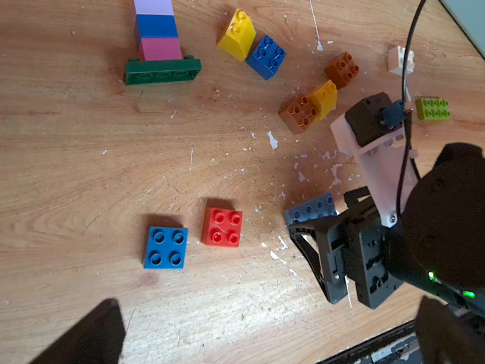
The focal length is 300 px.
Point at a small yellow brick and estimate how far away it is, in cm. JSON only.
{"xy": [237, 40], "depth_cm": 30.3}
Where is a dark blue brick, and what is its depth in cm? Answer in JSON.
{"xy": [169, 239], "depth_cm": 25.1}
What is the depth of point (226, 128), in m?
0.311
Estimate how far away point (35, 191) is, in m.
0.230
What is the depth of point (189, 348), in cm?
26.4
